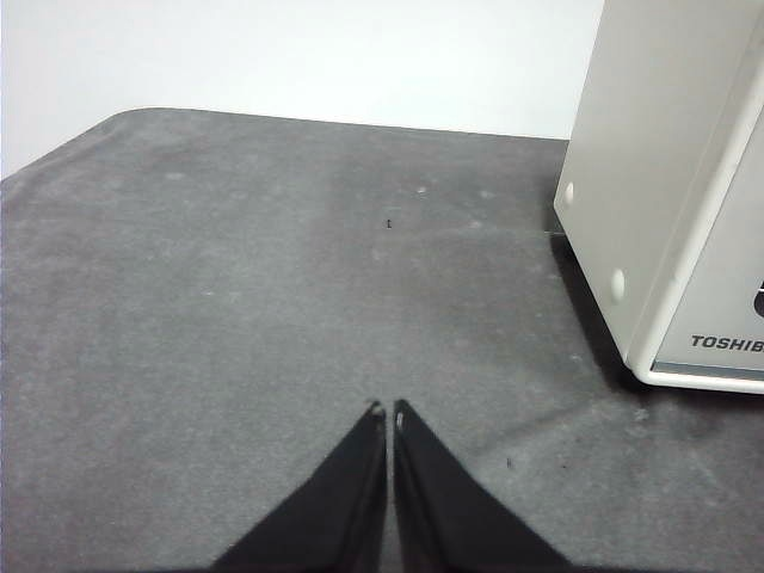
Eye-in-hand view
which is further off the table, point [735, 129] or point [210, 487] point [735, 129]
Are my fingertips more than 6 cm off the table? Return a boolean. true
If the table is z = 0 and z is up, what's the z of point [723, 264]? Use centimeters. approx. 9.7 cm
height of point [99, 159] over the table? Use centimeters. approx. 0.0 cm
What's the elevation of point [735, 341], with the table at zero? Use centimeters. approx. 5.5 cm
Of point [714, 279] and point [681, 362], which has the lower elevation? point [681, 362]
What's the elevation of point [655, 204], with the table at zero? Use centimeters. approx. 10.6 cm
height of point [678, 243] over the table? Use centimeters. approx. 10.2 cm
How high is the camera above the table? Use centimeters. approx. 20.8 cm
